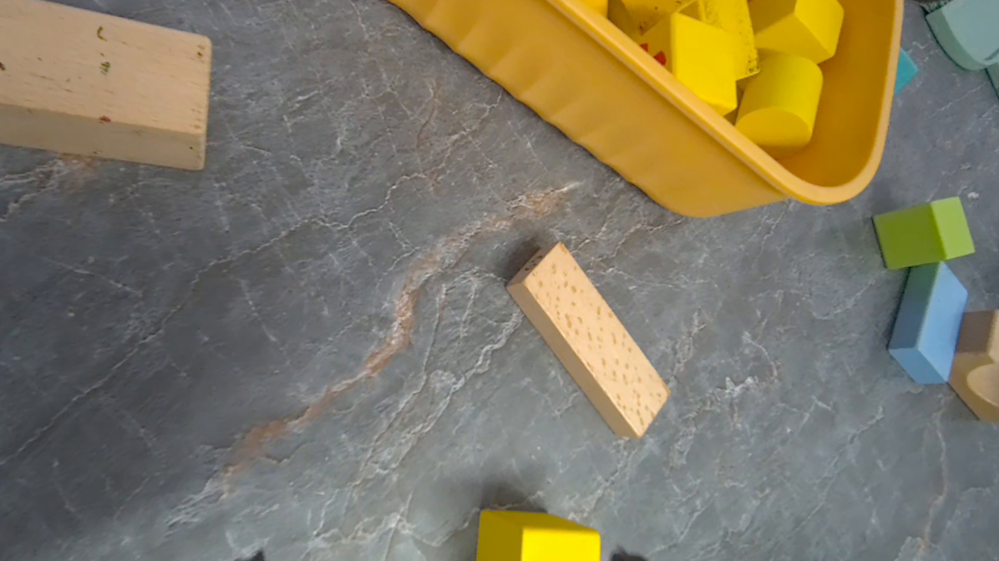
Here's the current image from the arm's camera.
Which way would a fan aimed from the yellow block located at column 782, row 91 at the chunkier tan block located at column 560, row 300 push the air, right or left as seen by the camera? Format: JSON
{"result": "left"}
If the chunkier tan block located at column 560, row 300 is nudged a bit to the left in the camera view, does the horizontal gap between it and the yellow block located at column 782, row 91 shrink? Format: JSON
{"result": "no"}
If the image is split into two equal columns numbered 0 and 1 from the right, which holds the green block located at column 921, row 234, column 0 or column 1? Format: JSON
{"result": "column 0"}
